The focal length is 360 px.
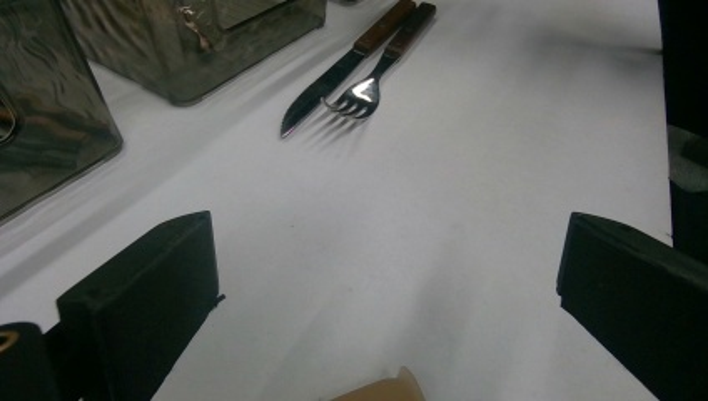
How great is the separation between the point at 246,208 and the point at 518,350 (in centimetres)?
12.8

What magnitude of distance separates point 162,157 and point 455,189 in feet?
0.490

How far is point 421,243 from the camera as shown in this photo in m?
0.165

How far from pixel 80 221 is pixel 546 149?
246mm

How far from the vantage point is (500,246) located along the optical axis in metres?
0.168

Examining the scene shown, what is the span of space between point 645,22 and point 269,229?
440 millimetres

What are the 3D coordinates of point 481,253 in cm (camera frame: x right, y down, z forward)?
(5.9, 2.4, 16.5)

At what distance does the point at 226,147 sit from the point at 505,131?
166 mm

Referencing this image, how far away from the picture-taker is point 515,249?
0.550 feet

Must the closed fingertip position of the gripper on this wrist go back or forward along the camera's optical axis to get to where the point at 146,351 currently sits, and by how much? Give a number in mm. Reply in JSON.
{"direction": "back", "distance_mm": 50}

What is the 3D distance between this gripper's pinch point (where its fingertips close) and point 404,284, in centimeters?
4.9

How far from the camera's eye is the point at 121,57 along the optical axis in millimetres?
205

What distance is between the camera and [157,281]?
6.4cm

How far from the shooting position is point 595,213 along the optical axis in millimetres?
188

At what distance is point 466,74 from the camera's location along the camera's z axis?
264 mm

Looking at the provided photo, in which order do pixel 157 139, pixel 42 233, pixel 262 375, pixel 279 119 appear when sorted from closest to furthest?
pixel 262 375 < pixel 42 233 < pixel 157 139 < pixel 279 119

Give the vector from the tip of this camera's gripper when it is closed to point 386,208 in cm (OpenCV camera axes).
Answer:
(0.6, -0.3, 6.3)

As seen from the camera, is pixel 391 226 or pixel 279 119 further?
pixel 279 119

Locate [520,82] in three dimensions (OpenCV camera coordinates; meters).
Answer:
(0.124, -0.086, 0.265)

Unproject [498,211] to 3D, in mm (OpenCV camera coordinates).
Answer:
(74, 6, 182)

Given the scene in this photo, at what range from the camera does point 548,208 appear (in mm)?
187

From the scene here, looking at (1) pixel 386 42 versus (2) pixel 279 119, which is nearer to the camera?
(2) pixel 279 119

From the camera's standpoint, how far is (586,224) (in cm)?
7.6

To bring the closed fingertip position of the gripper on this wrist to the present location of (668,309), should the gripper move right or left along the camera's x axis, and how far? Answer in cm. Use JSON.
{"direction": "right", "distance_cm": 4.3}

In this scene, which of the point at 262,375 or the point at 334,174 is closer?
the point at 262,375

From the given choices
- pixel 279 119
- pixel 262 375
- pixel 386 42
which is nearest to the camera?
pixel 262 375

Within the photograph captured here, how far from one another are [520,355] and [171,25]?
0.706ft
